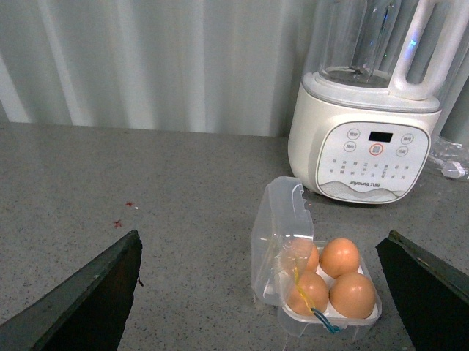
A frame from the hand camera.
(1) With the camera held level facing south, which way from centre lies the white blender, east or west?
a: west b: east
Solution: a
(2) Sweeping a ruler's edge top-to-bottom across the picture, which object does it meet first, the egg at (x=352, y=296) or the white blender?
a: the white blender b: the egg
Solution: a
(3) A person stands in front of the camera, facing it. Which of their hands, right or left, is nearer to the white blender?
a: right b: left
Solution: b
